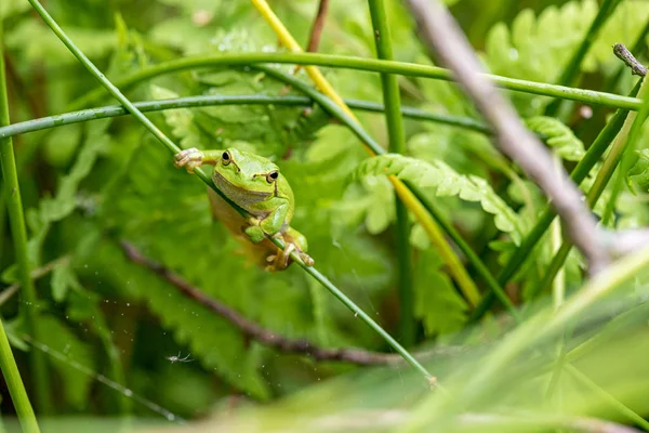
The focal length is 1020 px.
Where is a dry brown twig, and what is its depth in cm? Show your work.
Position in the image: (266, 332)
Edges: (123, 248), (458, 352)
Span in pixels = √((458 - 123)² + (352 - 248)²) = 351 px
Physical span ≈ 10.8 cm
Distance = focal length · physical span / span in pixels = 1020 · 10.8 / 351 = 31.4 cm
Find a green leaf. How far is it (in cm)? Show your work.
Position in the image: (445, 186)
Edges: (369, 158), (520, 223)
Span in pixels = √((520 - 369)² + (223 - 158)²) = 164 px
Physical span ≈ 4.0 cm
Distance = focal length · physical span / span in pixels = 1020 · 4.0 / 164 = 24.9 cm
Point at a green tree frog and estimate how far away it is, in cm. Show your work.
Position in the image: (253, 199)
Edges: (196, 148), (307, 265)
Span in pixels = √((307 - 196)² + (265 - 148)²) = 161 px
Physical span ≈ 3.9 cm
Distance = focal length · physical span / span in pixels = 1020 · 3.9 / 161 = 24.7 cm
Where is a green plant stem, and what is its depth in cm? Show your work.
Position in the image: (360, 66)
Edges: (83, 96), (637, 101)
Span in pixels = √((637 - 83)² + (101 - 96)²) = 554 px
Physical span ≈ 12.9 cm
Distance = focal length · physical span / span in pixels = 1020 · 12.9 / 554 = 23.8 cm
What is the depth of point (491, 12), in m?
0.41
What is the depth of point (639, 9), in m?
0.32
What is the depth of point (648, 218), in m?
0.30
